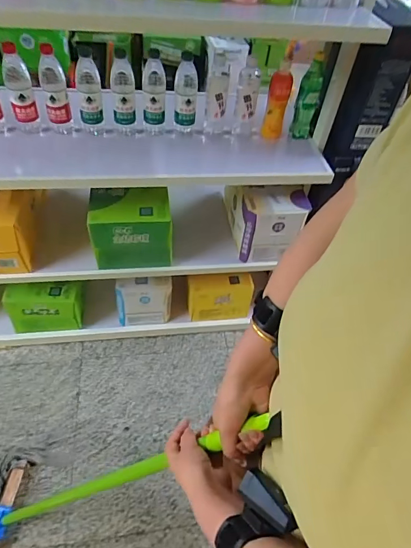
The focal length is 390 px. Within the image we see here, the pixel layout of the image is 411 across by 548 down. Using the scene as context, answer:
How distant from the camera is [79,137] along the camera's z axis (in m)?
1.113

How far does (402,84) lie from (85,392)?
4.603 feet

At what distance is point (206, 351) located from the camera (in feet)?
5.212

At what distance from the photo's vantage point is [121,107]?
104.6cm

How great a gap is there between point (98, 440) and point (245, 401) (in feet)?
3.306

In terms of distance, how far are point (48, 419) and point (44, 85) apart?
1.068 m

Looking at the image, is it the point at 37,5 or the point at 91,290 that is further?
the point at 91,290

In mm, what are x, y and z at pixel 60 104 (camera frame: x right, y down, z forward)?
(-386, -450, 1021)

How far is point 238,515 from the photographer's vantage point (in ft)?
1.411

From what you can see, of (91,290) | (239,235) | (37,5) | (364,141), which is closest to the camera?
(37,5)

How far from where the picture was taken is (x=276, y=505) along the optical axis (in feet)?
1.338

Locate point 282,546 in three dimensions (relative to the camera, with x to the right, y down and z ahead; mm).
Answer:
(76, 267, 386)

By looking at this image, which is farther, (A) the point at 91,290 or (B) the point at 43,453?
(A) the point at 91,290

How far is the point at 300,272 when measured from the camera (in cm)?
45.4

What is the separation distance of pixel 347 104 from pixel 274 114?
207 millimetres

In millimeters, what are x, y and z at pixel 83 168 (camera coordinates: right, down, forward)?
(-379, -331, 1203)

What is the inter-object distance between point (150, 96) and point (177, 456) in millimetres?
901

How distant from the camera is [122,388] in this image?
144.9cm

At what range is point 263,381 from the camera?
19.84 inches

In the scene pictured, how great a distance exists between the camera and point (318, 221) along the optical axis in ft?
1.441

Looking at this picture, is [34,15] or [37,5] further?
[37,5]

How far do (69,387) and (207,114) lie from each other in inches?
41.86

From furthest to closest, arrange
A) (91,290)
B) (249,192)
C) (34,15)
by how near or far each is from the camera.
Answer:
(91,290) > (249,192) > (34,15)
